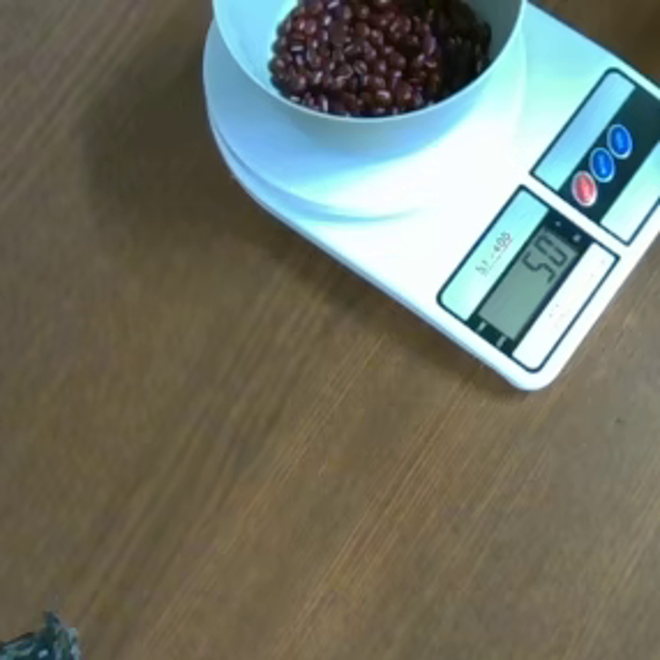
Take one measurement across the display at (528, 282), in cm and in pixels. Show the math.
True size ≈ 5.0 cm
Endpoints: (496, 326), (561, 238)
Size in pixels = sqrt((561 - 496)^2 + (326 - 238)^2) = 109 px
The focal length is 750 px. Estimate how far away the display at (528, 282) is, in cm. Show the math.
Depth = focal length * true size / size in pixels = 750 * 5.0 / 109 = 34.4 cm
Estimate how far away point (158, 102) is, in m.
0.369
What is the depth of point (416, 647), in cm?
31.8
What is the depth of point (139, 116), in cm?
36.8
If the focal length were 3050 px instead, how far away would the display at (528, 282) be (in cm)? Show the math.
Depth = focal length * true size / size in pixels = 3050 * 5.0 / 109 = 139.9 cm
